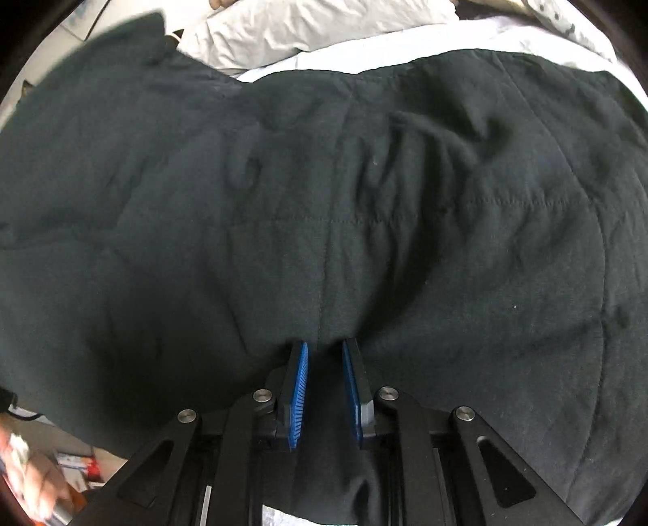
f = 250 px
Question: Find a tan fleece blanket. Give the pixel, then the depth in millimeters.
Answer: Not visible

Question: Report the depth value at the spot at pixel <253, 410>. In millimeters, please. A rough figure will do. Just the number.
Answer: 71

